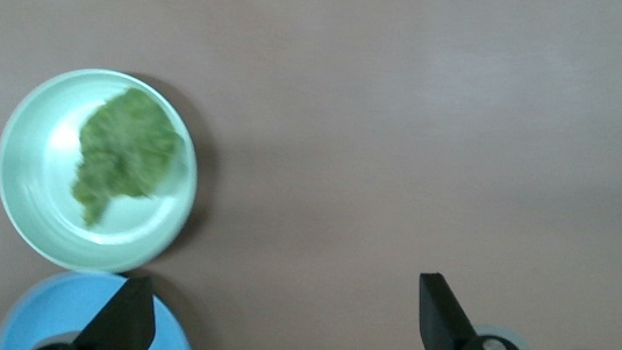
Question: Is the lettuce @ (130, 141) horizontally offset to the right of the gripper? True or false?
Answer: False

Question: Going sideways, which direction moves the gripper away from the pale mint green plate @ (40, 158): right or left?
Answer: Right

